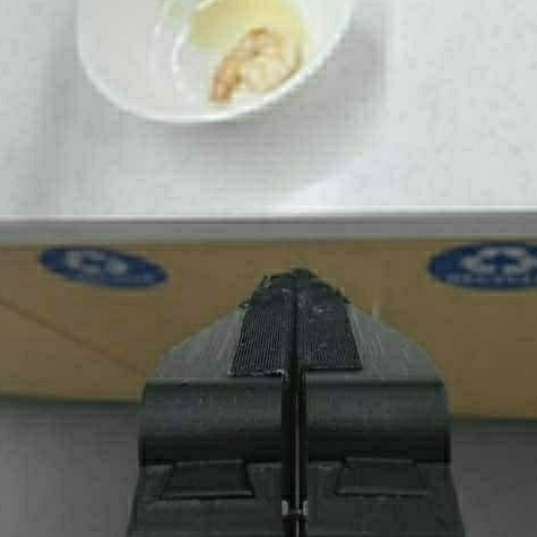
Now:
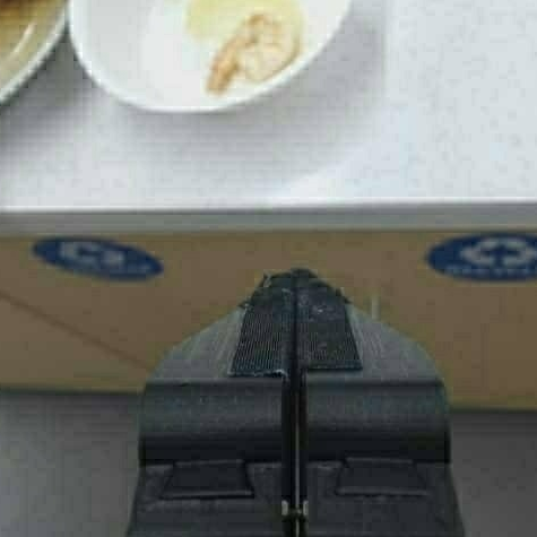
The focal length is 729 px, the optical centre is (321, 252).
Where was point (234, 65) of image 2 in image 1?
[236, 75]
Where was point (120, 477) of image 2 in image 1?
[121, 486]
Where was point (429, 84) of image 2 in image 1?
[429, 94]
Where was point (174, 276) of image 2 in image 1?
[177, 285]
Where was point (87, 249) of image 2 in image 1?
[92, 258]
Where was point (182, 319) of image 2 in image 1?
[184, 327]
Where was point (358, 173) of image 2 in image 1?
[359, 182]
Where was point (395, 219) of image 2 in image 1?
[395, 228]
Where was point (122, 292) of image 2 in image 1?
[124, 300]
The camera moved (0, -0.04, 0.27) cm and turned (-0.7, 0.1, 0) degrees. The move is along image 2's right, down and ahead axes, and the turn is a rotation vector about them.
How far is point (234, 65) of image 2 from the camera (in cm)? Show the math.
In image 1: (236, 75)
Lens distortion: small
Without the rotation = (236, 75) rotated by (0.7, -0.1, 0) degrees = (234, 66)
Parallax in y = 66 − 65 = 1 px, too small to triangulate
Estimated depth ≈ 40.6 cm
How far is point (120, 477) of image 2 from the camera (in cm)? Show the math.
In image 1: (121, 486)
Lens distortion: small
Without the rotation = (121, 486) rotated by (0.7, -0.1, 0) degrees = (120, 476)
Parallax in y = 476 − 477 = -1 px, too small to triangulate
Estimated depth ≈ 125.1 cm
